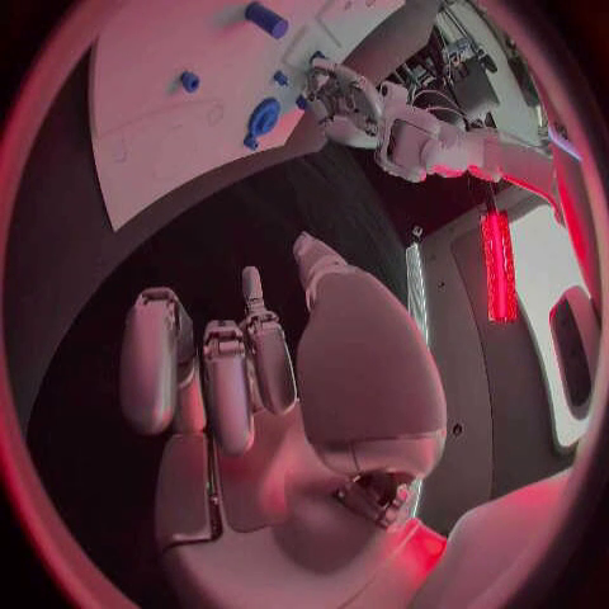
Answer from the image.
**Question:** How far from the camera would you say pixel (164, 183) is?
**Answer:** 0.158 m.

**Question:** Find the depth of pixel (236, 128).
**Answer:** 0.197 m.

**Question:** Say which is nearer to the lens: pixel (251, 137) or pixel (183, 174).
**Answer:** Pixel (183, 174).

